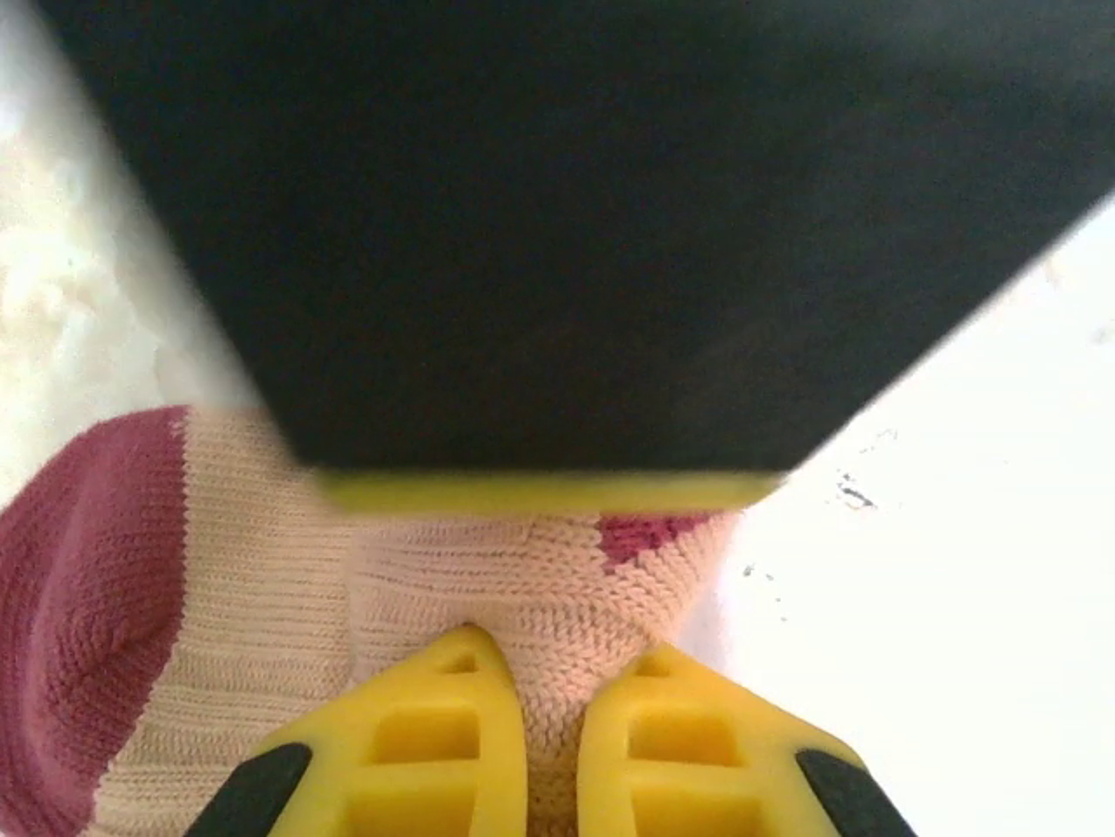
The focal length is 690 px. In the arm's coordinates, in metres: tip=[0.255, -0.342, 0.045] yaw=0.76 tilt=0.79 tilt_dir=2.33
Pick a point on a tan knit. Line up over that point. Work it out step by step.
Tan knit: at (523, 593)
Spot straight below the gripper: (550, 671)
Error right in the image ≈ -0.004 m
Error up in the image ≈ 0.009 m
Image right, in the arm's axes = (cos(yaw), sin(yaw)) = (cos(0.76), sin(0.76)) = (0.725, 0.689)
Image up, in the arm's axes = (-sin(yaw), cos(yaw)) = (-0.689, 0.725)
Move = error right × image right + error up × image up = -0.004 × (0.725, 0.689) + 0.009 × (-0.689, 0.725) = (-0.009, 0.004) m
New position = tip + move = (0.255, -0.342) + (-0.009, 0.004) = (0.246, -0.338) m
Distance to move = √((-0.009)² + 0.004²) = 0.010 m
Lined up before moving (within 0.02 m)? 0.010 < 0.02, so yes
